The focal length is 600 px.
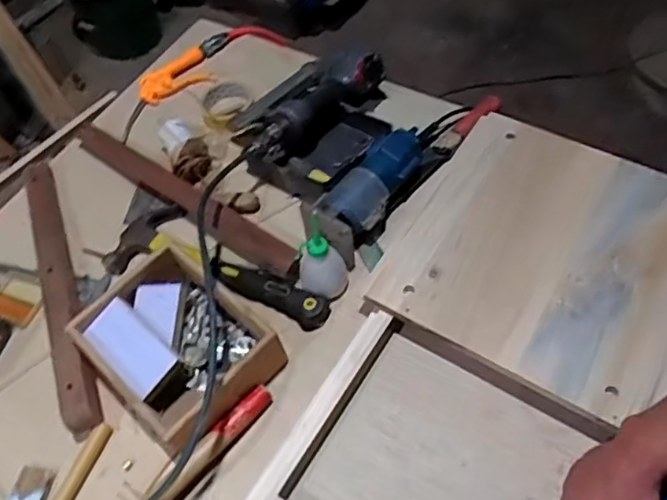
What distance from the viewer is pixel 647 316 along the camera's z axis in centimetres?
69.7

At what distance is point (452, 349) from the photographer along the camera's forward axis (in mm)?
711

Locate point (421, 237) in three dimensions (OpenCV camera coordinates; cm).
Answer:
(12.2, -1.8, 81.7)

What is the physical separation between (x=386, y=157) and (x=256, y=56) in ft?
1.28

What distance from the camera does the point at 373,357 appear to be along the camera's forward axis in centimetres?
71.7

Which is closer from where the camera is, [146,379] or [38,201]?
[146,379]

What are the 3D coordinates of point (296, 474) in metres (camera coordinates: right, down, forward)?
(-0.040, 0.248, 0.659)

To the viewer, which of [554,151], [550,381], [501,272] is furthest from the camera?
[554,151]

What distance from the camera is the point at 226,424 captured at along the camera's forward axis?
27.45 inches

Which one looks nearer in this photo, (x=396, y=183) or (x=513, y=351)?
(x=513, y=351)

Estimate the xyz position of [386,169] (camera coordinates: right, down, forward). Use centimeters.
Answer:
(7.3, -11.1, 82.1)

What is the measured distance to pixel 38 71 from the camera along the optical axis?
5.078 feet

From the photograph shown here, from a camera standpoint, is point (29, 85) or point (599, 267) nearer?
point (599, 267)

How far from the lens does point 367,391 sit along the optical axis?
28.70 inches

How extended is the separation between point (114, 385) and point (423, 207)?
0.47 meters

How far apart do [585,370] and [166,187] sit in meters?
0.62

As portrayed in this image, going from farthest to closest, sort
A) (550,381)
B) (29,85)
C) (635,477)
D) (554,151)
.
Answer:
1. (29,85)
2. (554,151)
3. (550,381)
4. (635,477)

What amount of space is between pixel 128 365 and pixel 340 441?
10.49 inches

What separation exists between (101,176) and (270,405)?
1.525ft

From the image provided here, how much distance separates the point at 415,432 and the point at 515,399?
0.12 metres

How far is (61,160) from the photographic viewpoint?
0.96 meters

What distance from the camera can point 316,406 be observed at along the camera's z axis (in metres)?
0.69

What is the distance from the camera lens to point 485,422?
700 mm
